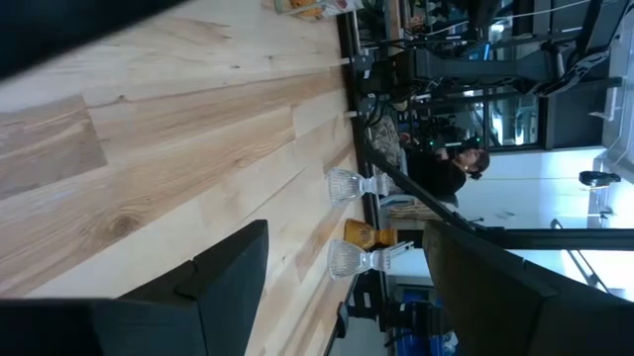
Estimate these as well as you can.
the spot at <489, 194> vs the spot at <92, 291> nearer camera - the spot at <92, 291>
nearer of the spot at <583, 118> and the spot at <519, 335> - the spot at <519, 335>
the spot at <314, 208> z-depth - 49.6 cm
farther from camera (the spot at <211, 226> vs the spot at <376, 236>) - the spot at <376, 236>
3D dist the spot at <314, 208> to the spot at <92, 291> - 34.2 cm
